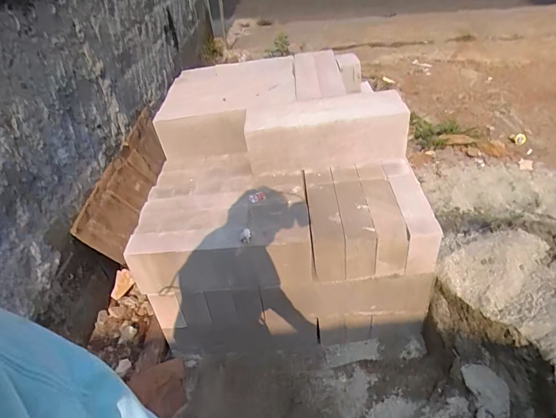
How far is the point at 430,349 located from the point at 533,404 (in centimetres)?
44.6

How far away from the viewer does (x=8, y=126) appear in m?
1.430

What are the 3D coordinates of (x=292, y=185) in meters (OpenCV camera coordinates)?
(0.053, -0.087, 1.390)

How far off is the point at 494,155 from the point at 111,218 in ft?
7.667

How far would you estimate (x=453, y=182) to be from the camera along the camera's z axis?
2213 mm

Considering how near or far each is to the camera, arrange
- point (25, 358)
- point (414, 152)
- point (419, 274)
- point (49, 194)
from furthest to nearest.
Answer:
point (414, 152) > point (49, 194) > point (419, 274) > point (25, 358)

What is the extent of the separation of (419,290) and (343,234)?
1.162 ft

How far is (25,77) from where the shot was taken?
1.650m

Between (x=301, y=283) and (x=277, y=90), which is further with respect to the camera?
(x=277, y=90)

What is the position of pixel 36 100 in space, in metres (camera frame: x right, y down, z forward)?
(-1.067, -0.477, 1.658)

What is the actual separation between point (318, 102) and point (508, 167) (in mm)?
1589

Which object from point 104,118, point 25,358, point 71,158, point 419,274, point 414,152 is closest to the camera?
point 25,358

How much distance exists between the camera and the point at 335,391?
137.2cm

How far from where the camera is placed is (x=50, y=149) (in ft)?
5.268

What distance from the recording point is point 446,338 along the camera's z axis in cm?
125.9

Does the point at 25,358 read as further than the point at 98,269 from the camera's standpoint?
No

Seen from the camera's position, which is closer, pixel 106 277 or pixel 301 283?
pixel 301 283

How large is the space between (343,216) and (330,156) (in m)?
0.286

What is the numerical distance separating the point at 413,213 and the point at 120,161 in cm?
165.6

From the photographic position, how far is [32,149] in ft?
4.990

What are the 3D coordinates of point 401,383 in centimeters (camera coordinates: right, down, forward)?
(44.4, 62.3, 134.3)

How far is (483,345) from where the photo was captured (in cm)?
116.3

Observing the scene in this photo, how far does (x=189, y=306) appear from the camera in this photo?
1.357 metres
